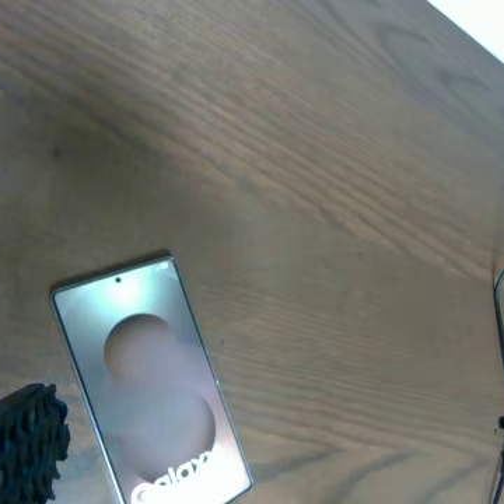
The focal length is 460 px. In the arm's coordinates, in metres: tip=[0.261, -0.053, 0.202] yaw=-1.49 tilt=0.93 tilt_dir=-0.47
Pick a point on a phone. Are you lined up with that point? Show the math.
Phone: at (153, 396)
Spot straight below the gripper: (82, 396)
Error right in the picture ≈ 0.040 m
Error up in the picture ≈ 0.000 m
Picture right, in the arm's axes = (cos(yaw), sin(yaw)) = (cos(-1.49), sin(-1.49)) = (0.081, -0.997)
Picture up, in the arm's axes = (-sin(yaw), cos(yaw)) = (0.997, 0.081)
Move = error right × picture right + error up × picture up = 0.040 × (0.081, -0.997) + 0.000 × (0.997, 0.081) = (0.003, -0.040) m
New position = tip + move = (0.261, -0.053) + (0.003, -0.040) = (0.264, -0.093) m
Distance to move = √(0.003² + (-0.040)²) = 0.040 m
Lined up (within 0.02 m)? 0.040 ≥ 0.02, so no
